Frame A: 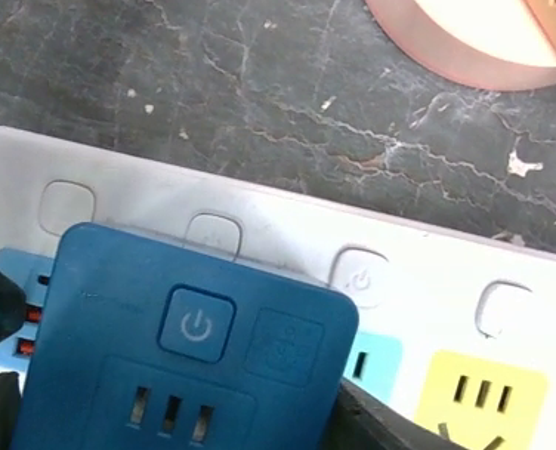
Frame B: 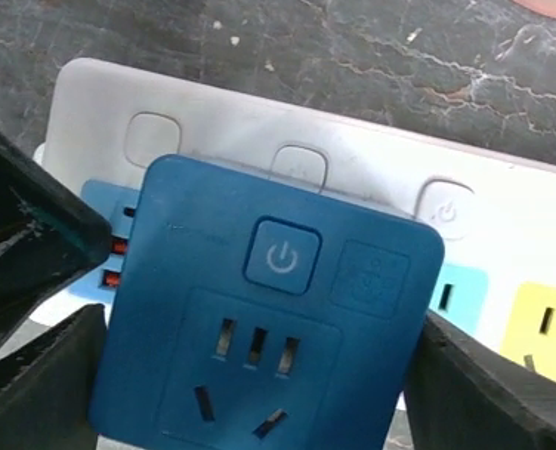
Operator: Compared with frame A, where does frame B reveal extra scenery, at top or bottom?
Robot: bottom
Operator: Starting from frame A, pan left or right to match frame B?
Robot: left
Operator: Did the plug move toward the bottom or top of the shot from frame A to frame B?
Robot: top
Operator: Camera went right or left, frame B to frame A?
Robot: right
